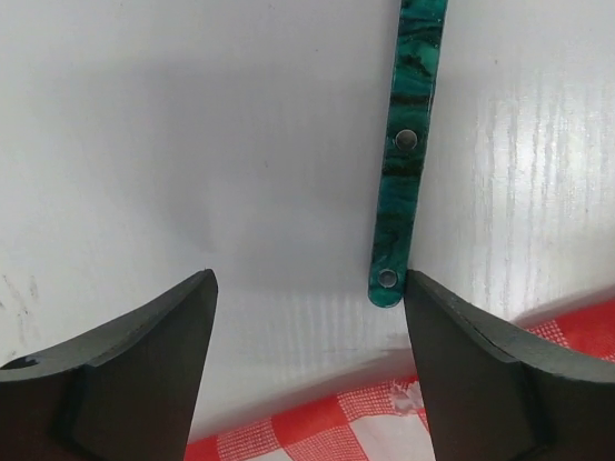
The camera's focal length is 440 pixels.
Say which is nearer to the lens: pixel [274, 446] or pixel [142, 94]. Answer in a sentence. The closer one is pixel [142, 94].
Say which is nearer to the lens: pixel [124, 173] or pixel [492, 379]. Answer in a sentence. The closer one is pixel [492, 379].
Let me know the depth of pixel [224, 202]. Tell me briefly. Maybe 14.8 cm.
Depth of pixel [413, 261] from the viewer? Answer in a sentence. The camera is 14.3 cm from pixel [413, 261].
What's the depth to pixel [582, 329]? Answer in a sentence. I'd estimate 13.6 cm.
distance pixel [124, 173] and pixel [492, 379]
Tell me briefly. Around 13.0 cm.
